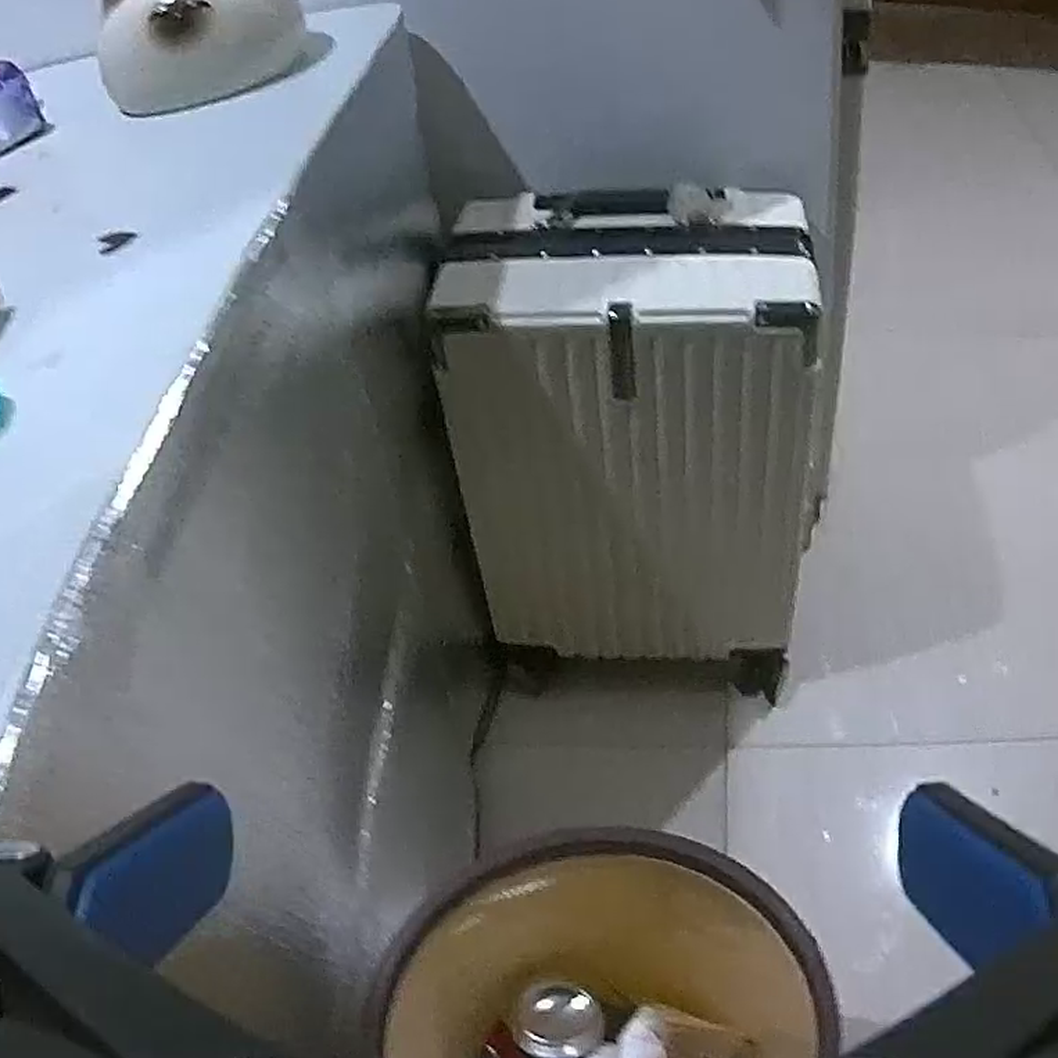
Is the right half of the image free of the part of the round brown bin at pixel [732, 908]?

no

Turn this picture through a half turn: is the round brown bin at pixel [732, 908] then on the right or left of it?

left

